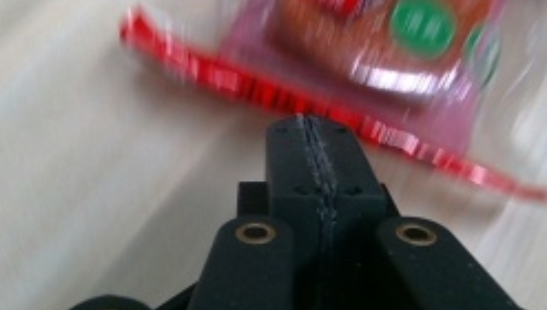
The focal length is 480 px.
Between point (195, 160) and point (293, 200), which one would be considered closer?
point (293, 200)

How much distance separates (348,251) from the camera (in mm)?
76

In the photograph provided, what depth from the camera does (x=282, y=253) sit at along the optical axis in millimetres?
65

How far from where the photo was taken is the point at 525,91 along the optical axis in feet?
0.488

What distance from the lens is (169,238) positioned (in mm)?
122

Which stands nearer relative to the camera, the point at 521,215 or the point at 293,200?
the point at 293,200

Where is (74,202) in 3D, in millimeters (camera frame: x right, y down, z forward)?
(-50, 12, 121)

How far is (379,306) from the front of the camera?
0.070 m

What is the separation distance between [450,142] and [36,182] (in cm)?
10.8

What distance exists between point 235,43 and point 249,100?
17mm

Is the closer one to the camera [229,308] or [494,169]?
[229,308]

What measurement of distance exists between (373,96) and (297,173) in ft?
0.168

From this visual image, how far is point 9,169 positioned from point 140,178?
0.033 meters

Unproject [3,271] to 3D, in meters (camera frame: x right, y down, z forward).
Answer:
(-0.064, 0.028, 0.114)

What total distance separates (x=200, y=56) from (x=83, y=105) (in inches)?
1.41

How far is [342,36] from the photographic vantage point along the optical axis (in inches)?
4.79

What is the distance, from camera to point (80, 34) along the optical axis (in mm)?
134

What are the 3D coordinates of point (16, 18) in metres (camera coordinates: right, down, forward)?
(-0.073, -0.039, 0.133)

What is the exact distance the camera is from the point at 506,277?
5.14 inches

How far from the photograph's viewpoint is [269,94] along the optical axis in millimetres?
119
